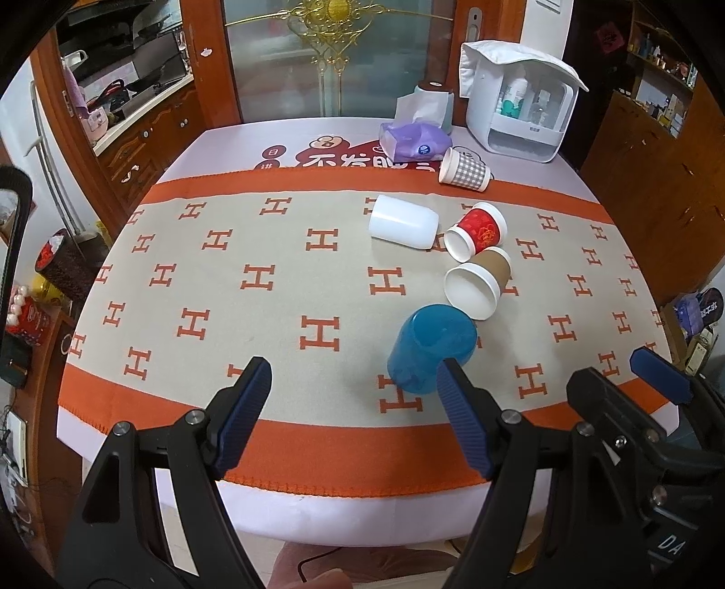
If the blue cup seen at column 439, row 332 stays put, does the purple tissue pack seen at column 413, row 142 need a nudge closer to the camera or farther from the camera to meet it? closer
Considering the location of the white plastic cup seen at column 398, row 221, what displacement along the camera's left/right, up/down and forward/back would the purple tissue pack seen at column 413, row 142 need to reach it? No need to be exact. left 2 inches, down 8 inches and back 6 inches
At a 5 inches opening, is the white plastic cup seen at column 398, row 221 narrow enough for the gripper fingers? (Y/N) Y
With respect to the purple tissue pack, does the blue cup seen at column 439, row 332 appear down or up in the frame? down
